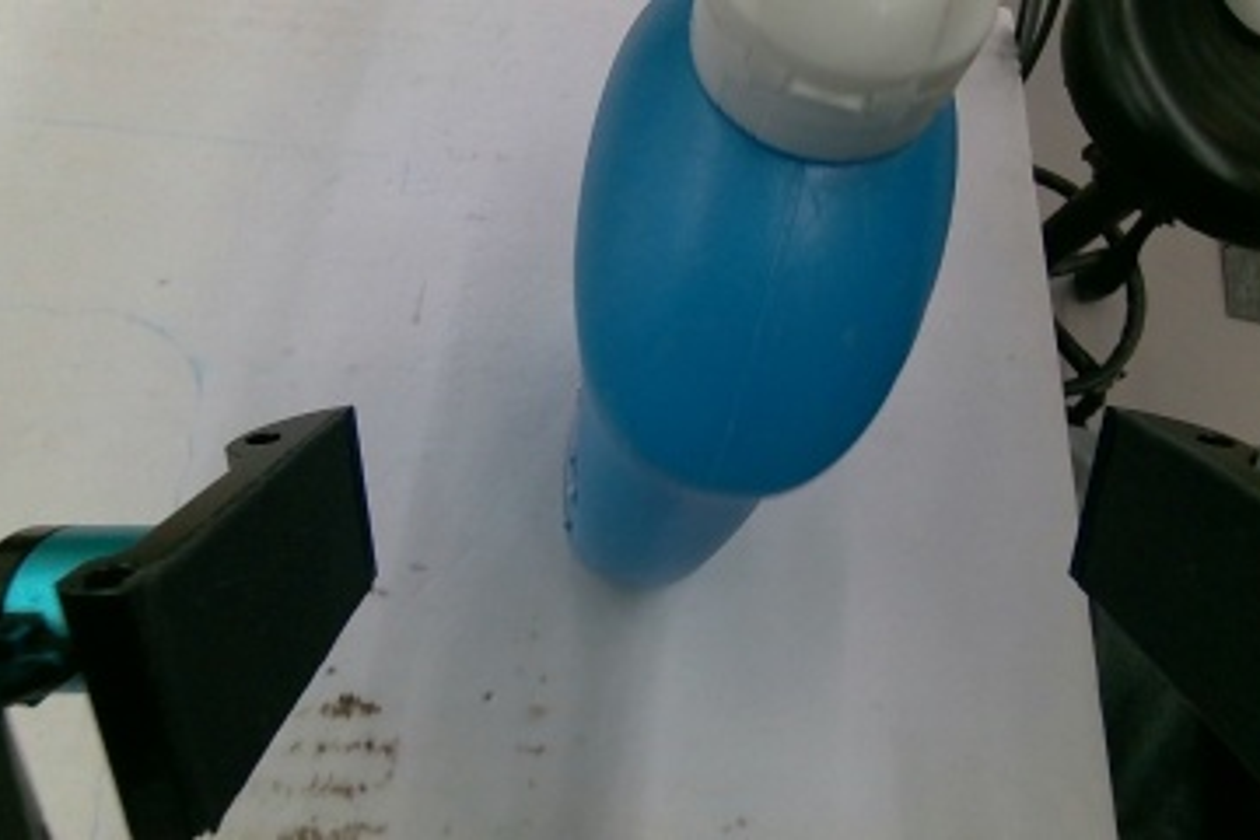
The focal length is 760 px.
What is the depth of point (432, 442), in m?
0.249
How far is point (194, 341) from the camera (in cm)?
24.9
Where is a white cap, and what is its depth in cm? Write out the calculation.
Position in the image: (831, 75)
Opposite edges: (701, 80), (957, 80)
Size in pixels = 957 - 701 = 256 px
Physical size ≈ 3.0 cm
Depth = focal length * physical size / size in pixels = 760 * 3.0 / 256 = 8.9 cm
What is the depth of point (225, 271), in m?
0.258
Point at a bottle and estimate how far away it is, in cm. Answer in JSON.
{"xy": [764, 211], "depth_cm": 9.6}
